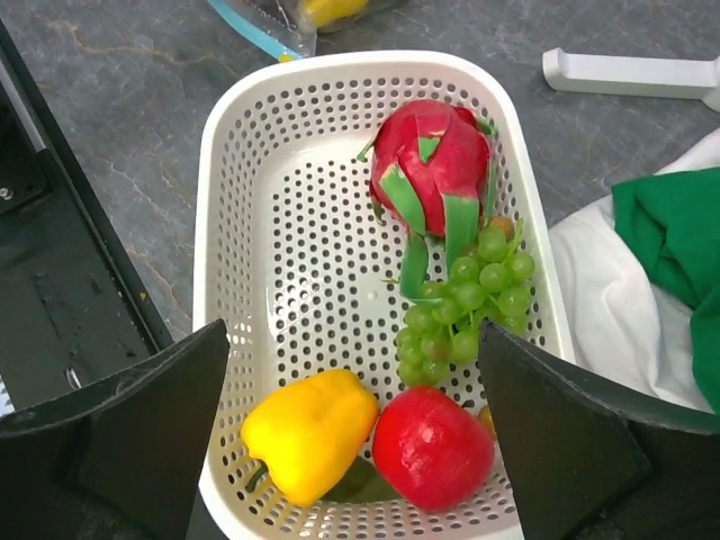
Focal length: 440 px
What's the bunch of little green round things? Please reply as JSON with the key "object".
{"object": "grapes"}
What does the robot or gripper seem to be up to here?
Picking or placing produce in a basket
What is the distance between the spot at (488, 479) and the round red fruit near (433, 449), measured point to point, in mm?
approximately 53mm
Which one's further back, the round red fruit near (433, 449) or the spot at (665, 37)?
the spot at (665, 37)
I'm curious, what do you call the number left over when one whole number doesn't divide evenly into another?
The remainder
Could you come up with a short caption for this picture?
Colorful produce in a white basket
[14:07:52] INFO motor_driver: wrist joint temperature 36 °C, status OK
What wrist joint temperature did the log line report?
The log reported a wrist joint temperature of 36 °C.
